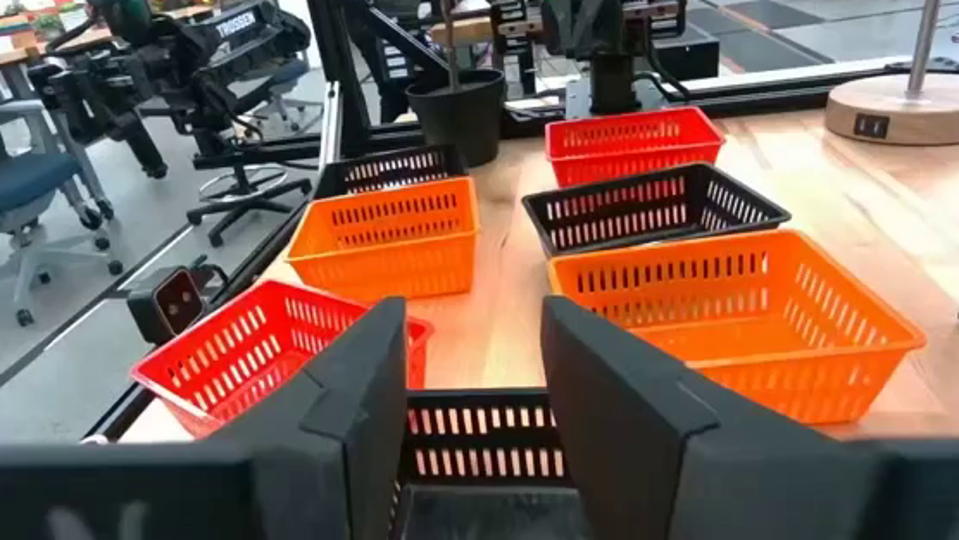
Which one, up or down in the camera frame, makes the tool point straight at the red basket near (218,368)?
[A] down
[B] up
[A]
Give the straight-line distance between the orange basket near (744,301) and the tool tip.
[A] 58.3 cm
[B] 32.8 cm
[B]
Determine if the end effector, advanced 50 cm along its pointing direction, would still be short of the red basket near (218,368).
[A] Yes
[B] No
[B]
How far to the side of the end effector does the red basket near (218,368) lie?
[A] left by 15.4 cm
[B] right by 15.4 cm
[A]
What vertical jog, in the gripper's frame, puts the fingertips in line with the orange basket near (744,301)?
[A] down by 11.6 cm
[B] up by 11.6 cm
[A]
